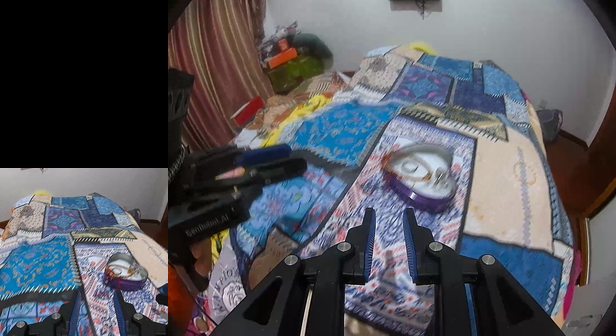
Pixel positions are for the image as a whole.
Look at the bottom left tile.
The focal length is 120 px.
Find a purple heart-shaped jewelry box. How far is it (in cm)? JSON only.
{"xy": [126, 283], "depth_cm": 23.3}
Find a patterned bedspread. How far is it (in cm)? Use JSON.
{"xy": [34, 264], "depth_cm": 27.5}
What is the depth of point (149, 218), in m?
2.006
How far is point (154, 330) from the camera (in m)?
0.063
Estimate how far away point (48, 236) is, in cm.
44.3
